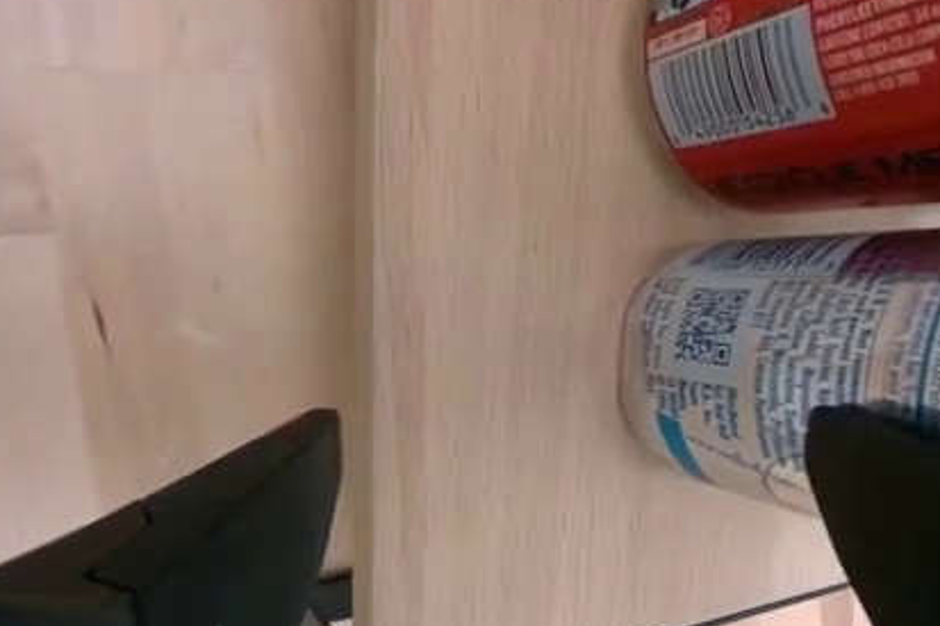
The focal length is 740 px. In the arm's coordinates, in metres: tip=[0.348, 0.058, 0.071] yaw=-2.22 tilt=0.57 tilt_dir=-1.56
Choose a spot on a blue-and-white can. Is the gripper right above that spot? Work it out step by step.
Blue-and-white can: at (884, 385)
Going straight down, the gripper lands at: (484, 400)
Offset right in the picture ≈ 0.032 m
Offset up in the picture ≈ 0.008 m
Picture right, in the arm's axes = (cos(yaw), sin(yaw)) = (cos(-2.22), sin(-2.22)) = (-0.605, -0.797)
Picture up, in the arm's axes = (-sin(yaw), cos(yaw)) = (0.797, -0.605)
Move = offset right * picture right + offset up * picture up = 0.032 * (-0.605, -0.797) + 0.008 * (0.797, -0.605) = (-0.013, -0.030) m
Target = tip + move = (0.348, 0.058) + (-0.013, -0.030) = (0.335, 0.028) m
Length of the move = sqrt((-0.013)^2 + (-0.030)^2) = 0.033 m
Lined up (within 0.02 m)? 0.033 >= 0.02, so no
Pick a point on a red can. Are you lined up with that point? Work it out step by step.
Red can: at (929, 42)
Going straight down, the gripper lands at: (484, 400)
Offset right in the picture ≈ 0.034 m
Offset up in the picture ≈ 0.054 m
Picture right, in the arm's axes = (cos(yaw), sin(yaw)) = (cos(-2.22), sin(-2.22)) = (-0.605, -0.797)
Picture up, in the arm's axes = (-sin(yaw), cos(yaw)) = (0.797, -0.605)
Move = offset right * picture right + offset up * picture up = 0.034 * (-0.605, -0.797) + 0.054 * (0.797, -0.605) = (0.022, -0.060) m
Target = tip + move = (0.348, 0.058) + (0.022, -0.060) = (0.370, -0.002) m
Length of the move = sqrt(0.022^2 + (-0.060)^2) = 0.064 m
Lined up (within 0.02 m)? 0.064 >= 0.02, so no
